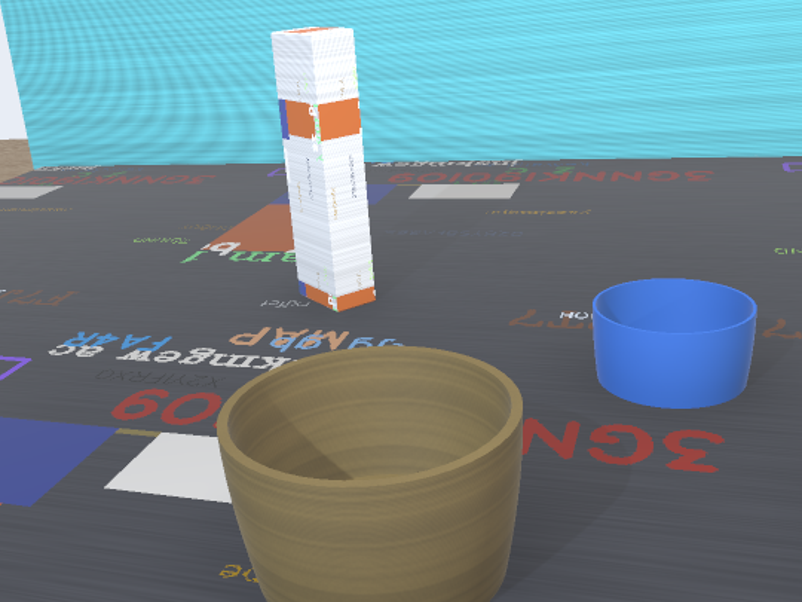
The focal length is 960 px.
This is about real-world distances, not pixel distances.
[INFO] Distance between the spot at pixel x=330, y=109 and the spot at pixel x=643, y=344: 7.3 inches
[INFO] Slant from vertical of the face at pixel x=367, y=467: 11°
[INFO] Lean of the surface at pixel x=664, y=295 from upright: 1°
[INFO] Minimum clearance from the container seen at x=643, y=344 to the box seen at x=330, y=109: 5.2 inches
